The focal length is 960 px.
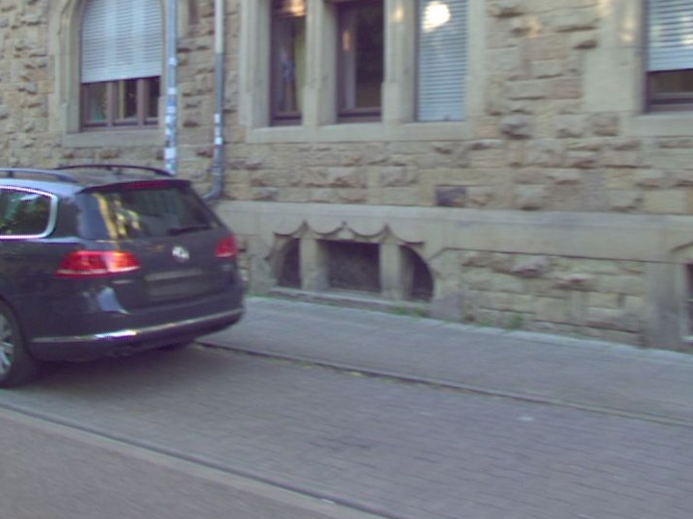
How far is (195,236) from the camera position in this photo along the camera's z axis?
6778 millimetres

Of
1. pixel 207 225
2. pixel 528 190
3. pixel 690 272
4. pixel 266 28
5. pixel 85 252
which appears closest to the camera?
pixel 85 252

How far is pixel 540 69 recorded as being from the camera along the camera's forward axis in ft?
26.7

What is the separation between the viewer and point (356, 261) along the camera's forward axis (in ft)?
32.2

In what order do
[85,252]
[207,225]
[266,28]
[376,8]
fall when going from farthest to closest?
[266,28]
[376,8]
[207,225]
[85,252]

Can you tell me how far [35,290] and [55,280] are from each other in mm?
218

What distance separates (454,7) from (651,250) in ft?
9.56

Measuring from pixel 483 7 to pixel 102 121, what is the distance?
6.12 metres

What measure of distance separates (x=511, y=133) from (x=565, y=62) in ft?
2.41

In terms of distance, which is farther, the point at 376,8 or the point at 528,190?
the point at 376,8

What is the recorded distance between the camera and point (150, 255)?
6.49 metres

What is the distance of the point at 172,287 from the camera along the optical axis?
6469 mm

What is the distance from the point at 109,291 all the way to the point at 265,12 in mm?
4873

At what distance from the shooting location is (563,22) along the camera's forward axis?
26.1ft

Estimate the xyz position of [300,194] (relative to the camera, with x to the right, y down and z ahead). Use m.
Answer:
(-0.48, -0.64, 9.85)

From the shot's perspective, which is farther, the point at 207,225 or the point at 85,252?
the point at 207,225

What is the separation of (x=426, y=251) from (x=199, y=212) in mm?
2635

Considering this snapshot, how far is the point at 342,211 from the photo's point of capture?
9.50 metres

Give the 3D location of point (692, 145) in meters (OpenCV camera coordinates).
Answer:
(2.62, -0.85, 7.48)

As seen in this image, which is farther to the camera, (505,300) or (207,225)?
(505,300)

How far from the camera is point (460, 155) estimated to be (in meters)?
8.67

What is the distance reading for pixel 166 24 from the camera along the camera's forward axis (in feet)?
36.0

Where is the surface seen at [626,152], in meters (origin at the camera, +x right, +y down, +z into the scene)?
(2.21, -0.84, 7.78)
